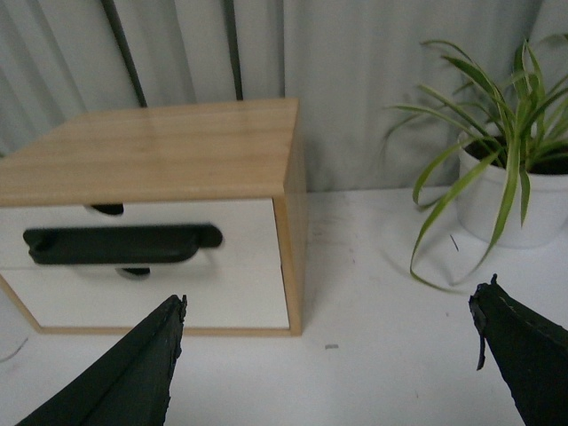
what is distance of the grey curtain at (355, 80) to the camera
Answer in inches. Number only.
22.1

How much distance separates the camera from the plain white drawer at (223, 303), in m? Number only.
0.405

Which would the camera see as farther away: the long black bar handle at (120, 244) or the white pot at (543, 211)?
white pot

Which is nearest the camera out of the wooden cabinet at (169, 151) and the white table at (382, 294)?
wooden cabinet

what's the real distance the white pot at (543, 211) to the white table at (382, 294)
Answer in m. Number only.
0.246

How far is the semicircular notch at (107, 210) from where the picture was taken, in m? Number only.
0.340

